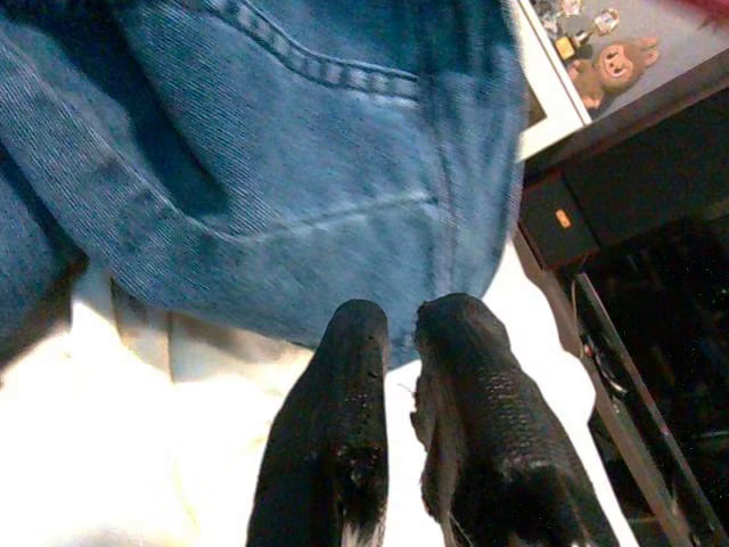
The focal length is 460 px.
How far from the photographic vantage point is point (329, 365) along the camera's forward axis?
0.073m

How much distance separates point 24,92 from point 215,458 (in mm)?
110

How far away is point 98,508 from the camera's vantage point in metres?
0.112

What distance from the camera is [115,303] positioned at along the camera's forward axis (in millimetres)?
136

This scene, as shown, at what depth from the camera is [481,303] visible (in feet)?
0.306

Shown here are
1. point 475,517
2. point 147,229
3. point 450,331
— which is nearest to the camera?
point 475,517

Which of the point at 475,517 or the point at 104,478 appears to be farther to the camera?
the point at 104,478

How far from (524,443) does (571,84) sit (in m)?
1.219

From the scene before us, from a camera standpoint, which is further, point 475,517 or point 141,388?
point 141,388

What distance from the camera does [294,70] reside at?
13.1 cm

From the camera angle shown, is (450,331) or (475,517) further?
(450,331)

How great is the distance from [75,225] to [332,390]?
3.31 inches

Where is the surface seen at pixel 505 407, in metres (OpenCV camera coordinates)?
(0.019, 0.019, 0.061)

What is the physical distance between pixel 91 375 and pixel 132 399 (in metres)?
0.013

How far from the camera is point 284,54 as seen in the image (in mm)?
127

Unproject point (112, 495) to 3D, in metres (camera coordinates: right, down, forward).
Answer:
(-0.064, 0.058, 0.116)

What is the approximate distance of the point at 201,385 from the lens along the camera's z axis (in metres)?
0.150

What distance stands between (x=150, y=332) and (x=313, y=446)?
0.339 ft

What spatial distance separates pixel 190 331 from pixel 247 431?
0.039 metres

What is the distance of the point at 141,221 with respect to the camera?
0.114 metres

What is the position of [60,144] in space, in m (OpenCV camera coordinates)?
(-0.072, -0.030, 0.107)

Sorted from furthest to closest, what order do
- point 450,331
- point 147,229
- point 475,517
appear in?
1. point 147,229
2. point 450,331
3. point 475,517

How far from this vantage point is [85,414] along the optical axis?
0.120 metres
